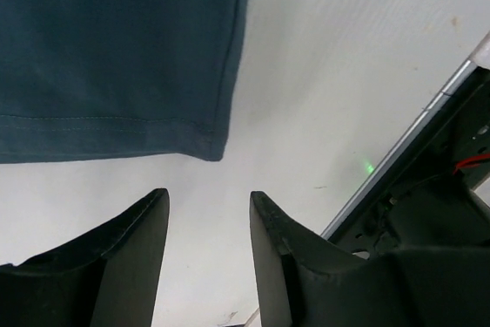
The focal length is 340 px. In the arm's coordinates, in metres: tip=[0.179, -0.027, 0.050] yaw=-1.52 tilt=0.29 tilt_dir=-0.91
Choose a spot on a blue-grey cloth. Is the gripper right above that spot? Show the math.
Blue-grey cloth: at (90, 51)
Spot straight below the gripper: (194, 146)
Error right in the image ~ -0.038 m
Error up in the image ~ 0.056 m
Image right, in the arm's axes = (cos(yaw), sin(yaw)) = (cos(-1.52), sin(-1.52)) = (0.051, -0.999)
Image up, in the arm's axes = (-sin(yaw), cos(yaw)) = (0.999, 0.051)
Move = error right * image right + error up * image up = -0.038 * (0.051, -0.999) + 0.056 * (0.999, 0.051) = (0.054, 0.041) m
Target = tip + move = (0.179, -0.027) + (0.054, 0.041) = (0.233, 0.014) m
Length of the move = sqrt(0.054**2 + 0.041**2) = 0.068 m
Lined up (within 0.02 m)? 0.068 >= 0.02, so no
